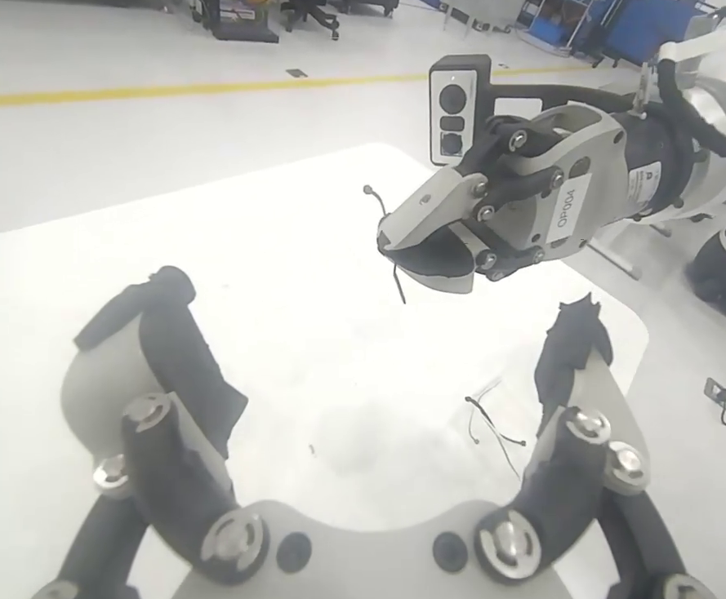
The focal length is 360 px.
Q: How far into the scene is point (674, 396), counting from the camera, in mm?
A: Approximately 1386 mm.
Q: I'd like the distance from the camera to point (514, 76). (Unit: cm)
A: Approximately 367 cm.
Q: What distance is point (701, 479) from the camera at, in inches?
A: Approximately 46 in.
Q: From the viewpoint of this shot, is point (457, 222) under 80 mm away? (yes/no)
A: No.
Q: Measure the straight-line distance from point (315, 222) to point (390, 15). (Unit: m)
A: Approximately 4.81 m.
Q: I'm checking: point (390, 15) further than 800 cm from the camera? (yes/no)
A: No.
